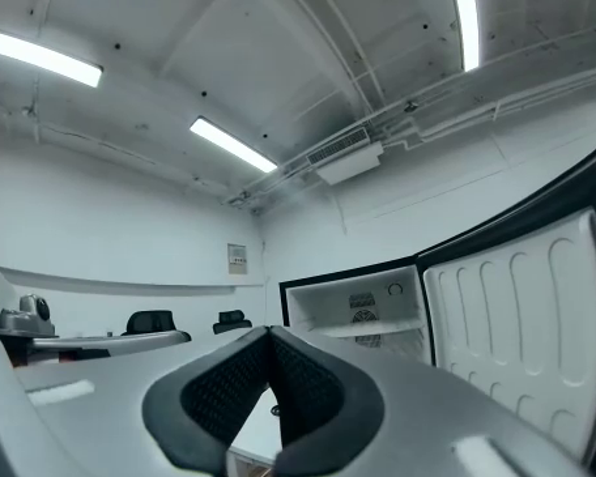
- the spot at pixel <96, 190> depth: 1.67 m
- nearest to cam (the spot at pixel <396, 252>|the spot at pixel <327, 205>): The spot at pixel <396, 252>
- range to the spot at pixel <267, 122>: 2.41 m
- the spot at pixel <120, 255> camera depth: 1.83 m
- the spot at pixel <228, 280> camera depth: 3.11 m
